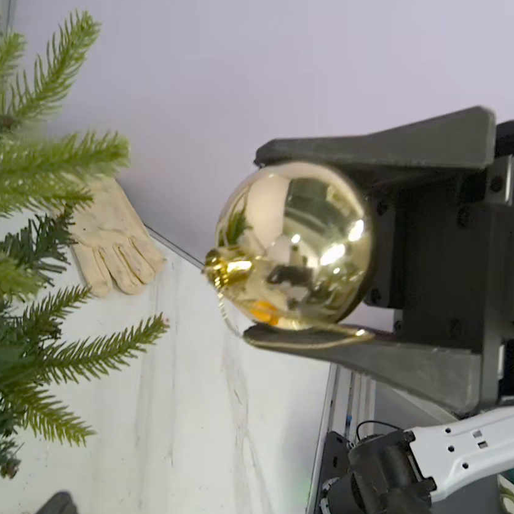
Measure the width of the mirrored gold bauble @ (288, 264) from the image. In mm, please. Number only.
52
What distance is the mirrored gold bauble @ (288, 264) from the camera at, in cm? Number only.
12.7
